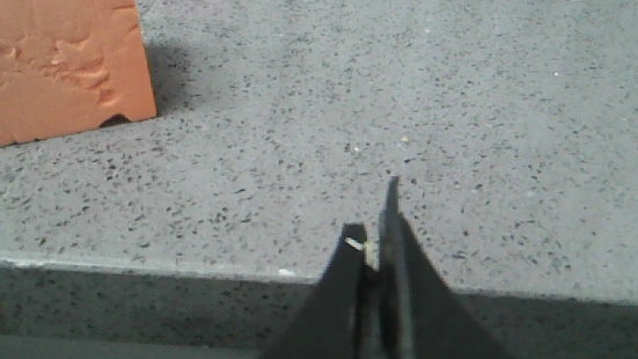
| the block at pixel (73,59) left/right from fingers | left by 0.11 m |
| the block at pixel (73,59) distance from viewpoint | 0.20 m |
